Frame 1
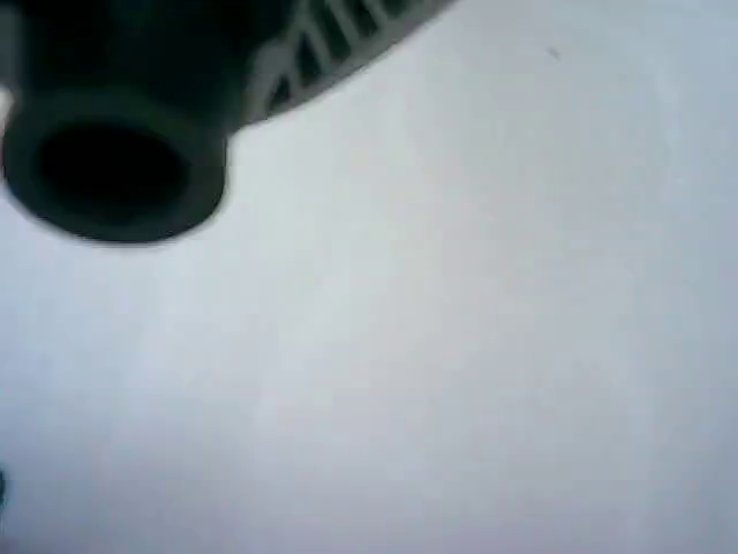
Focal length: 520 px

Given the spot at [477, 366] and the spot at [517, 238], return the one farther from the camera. spot at [477, 366]
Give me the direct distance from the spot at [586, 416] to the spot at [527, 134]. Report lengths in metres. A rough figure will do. 0.11
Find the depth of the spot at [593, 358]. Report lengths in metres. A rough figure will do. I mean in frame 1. 0.19
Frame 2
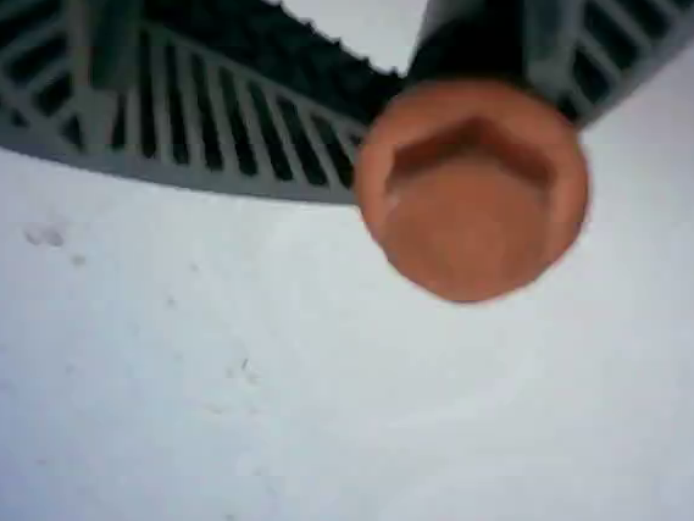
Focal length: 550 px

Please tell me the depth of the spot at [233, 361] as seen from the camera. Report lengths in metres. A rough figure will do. 0.22
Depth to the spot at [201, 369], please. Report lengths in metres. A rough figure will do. 0.22
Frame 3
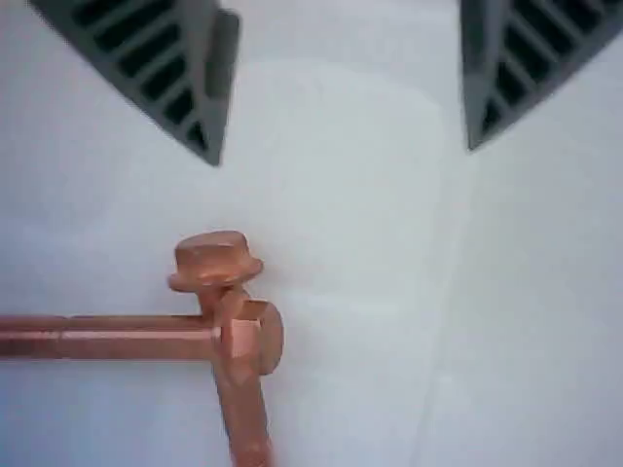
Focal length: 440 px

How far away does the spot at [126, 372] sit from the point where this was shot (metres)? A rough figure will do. 0.22
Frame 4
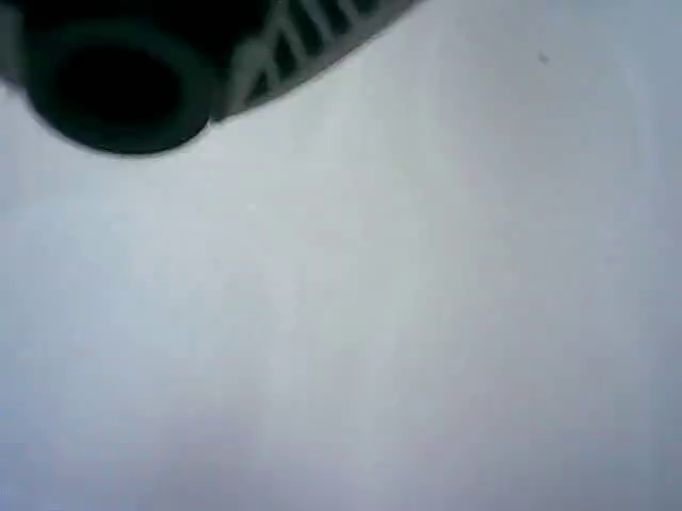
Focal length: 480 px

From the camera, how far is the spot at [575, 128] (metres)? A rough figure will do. 0.18
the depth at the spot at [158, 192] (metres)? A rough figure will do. 0.19
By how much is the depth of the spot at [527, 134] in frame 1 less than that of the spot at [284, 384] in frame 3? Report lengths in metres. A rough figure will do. 0.06
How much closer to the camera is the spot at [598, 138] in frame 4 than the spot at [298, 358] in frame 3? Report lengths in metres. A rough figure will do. 0.03
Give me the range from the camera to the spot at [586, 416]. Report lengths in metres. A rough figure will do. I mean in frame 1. 0.20
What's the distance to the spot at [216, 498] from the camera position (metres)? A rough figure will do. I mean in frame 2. 0.20
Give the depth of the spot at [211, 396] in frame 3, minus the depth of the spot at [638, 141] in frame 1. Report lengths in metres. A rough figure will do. 0.06
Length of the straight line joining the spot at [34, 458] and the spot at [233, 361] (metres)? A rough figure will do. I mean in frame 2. 0.08
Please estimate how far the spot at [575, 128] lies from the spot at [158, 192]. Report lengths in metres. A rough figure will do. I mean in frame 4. 0.16
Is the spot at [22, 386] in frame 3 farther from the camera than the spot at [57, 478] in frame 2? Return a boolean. true
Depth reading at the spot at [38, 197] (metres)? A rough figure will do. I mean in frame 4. 0.19
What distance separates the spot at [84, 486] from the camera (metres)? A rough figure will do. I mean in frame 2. 0.19
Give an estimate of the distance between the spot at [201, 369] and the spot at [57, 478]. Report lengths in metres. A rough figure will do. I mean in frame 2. 0.06
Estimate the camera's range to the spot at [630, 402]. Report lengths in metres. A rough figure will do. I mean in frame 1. 0.20
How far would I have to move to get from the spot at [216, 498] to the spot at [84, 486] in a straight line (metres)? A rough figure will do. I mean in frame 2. 0.05
